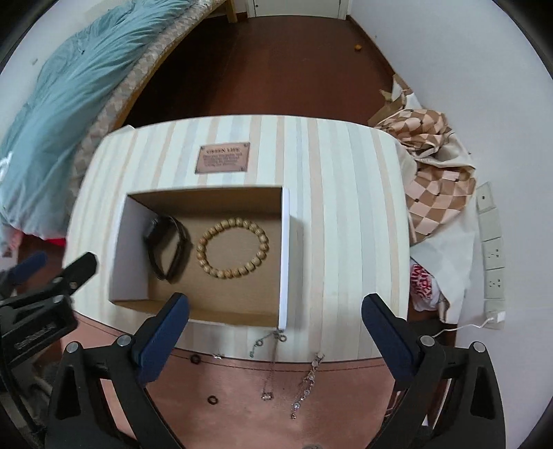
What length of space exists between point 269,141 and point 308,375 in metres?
0.302

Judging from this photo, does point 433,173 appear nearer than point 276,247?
No

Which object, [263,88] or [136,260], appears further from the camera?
[263,88]

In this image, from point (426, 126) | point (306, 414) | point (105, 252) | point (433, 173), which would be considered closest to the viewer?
point (306, 414)

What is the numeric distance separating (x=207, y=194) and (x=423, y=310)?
772 millimetres

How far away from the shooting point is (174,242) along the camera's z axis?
0.805 feet

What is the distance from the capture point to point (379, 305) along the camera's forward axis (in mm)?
89

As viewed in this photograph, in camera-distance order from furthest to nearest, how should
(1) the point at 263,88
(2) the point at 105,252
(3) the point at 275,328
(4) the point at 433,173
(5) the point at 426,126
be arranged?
(1) the point at 263,88 → (4) the point at 433,173 → (5) the point at 426,126 → (2) the point at 105,252 → (3) the point at 275,328

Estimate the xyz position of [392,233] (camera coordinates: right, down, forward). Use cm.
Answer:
(14.5, -0.1, 23.7)

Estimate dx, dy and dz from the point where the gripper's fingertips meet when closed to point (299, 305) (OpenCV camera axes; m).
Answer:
(0.026, 0.040, 0.095)

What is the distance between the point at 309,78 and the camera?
2.940ft

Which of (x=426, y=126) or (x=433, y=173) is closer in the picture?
(x=426, y=126)

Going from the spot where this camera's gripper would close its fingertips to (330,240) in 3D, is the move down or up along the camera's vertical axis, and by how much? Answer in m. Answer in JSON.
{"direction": "up", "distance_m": 0.030}

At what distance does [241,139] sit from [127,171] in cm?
20.0

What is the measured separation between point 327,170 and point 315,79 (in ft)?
3.231

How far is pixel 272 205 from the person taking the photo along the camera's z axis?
0.219 meters

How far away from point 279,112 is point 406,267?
85.9 centimetres

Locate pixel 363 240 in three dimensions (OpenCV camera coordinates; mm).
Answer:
(104, 6, 237)

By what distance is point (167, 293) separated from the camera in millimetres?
231

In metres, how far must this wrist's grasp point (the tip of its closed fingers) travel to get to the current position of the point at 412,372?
0.092

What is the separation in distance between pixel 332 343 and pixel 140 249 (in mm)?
248

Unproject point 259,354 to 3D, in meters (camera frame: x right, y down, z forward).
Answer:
(-0.018, 0.134, 0.213)

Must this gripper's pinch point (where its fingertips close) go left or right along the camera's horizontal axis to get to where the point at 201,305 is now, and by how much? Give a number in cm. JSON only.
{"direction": "left", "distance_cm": 8.6}

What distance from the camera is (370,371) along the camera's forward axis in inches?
7.80

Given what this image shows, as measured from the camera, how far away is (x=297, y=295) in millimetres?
227

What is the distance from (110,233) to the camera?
0.845 ft

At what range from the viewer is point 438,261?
1.521ft
